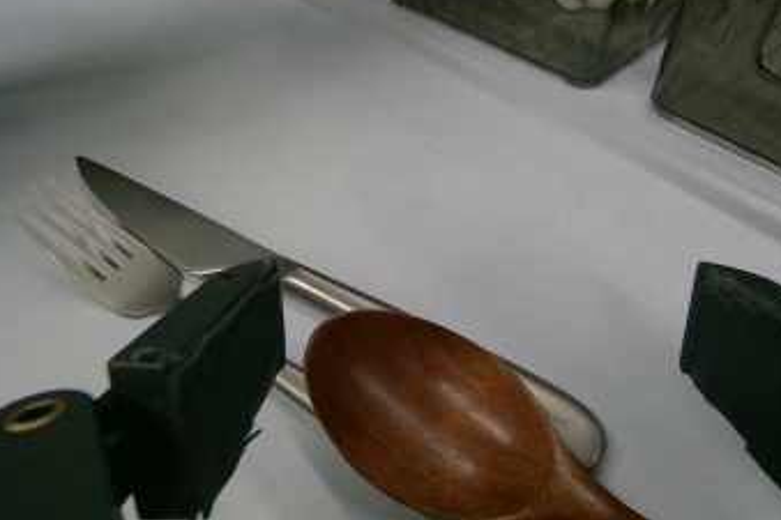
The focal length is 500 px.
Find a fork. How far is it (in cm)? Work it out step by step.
Location: (118, 270)
Edges: (73, 277), (117, 223)
Span in pixels = sqrt((117 - 73)^2 + (277 - 223)^2) = 70 px
Real span: about 2.5 cm
Depth = focal length * real span / span in pixels = 500 * 2.5 / 70 = 17.9 cm
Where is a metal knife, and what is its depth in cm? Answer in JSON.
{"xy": [196, 242], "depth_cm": 17.8}
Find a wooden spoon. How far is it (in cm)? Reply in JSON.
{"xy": [434, 422], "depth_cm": 11.8}
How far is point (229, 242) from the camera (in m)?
0.18
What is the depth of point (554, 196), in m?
0.18
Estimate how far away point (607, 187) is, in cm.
18.6
